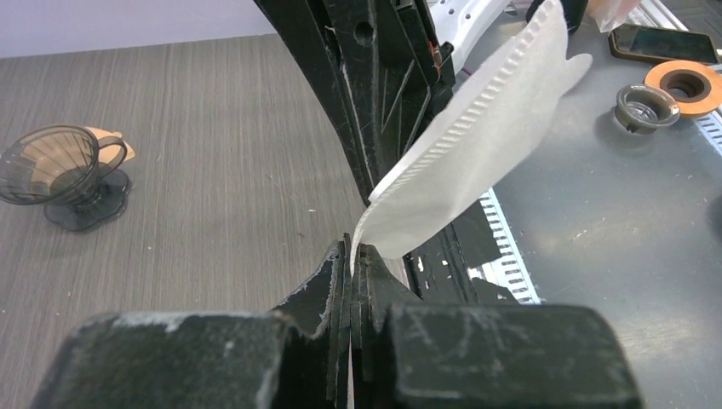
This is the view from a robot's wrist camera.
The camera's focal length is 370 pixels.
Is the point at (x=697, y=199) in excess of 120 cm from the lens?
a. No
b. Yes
a
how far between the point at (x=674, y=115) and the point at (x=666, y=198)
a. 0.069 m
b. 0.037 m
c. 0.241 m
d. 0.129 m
d
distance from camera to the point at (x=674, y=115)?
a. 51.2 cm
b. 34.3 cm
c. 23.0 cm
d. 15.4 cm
a
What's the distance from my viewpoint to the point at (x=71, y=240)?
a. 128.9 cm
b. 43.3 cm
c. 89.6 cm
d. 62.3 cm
b
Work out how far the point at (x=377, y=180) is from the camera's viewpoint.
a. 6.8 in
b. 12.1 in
a
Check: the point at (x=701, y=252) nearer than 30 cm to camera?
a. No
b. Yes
a
